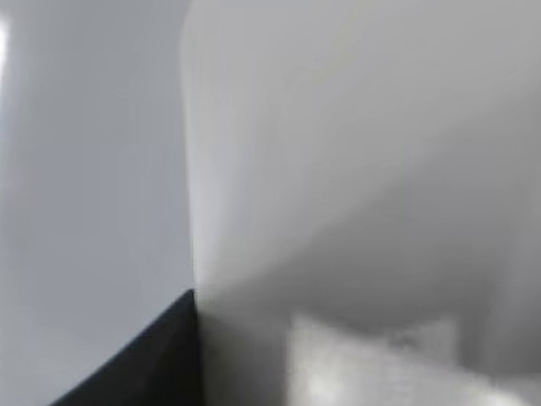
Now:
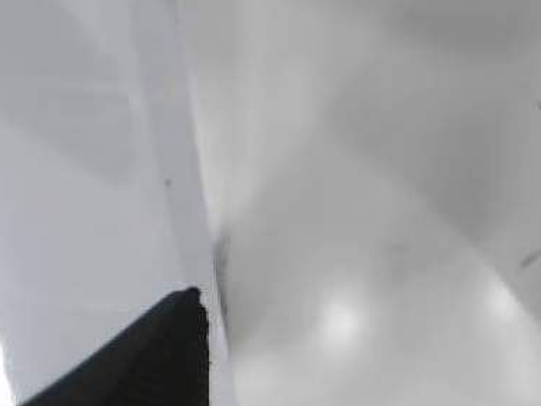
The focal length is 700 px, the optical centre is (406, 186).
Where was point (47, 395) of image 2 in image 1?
on the gripper
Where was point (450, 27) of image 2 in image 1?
out of view
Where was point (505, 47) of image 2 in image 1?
out of view
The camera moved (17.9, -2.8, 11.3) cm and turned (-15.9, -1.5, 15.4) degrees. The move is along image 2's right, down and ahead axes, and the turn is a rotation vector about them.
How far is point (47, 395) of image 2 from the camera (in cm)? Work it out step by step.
Same point in image 1: it moves with the camera, so can't triangulate
Depth by eye ≈ 8.4 cm
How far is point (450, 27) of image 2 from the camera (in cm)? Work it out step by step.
Same point in image 1: out of view, so can't triangulate
Depth by eye ≈ 10.7 cm
